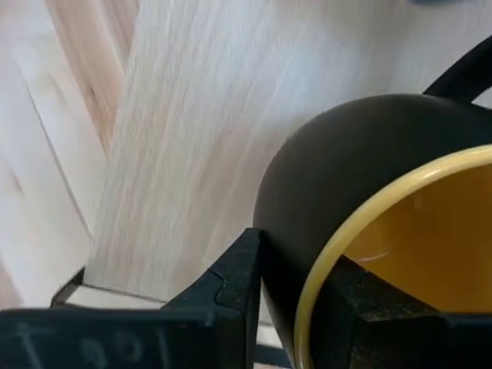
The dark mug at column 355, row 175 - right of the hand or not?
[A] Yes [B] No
A
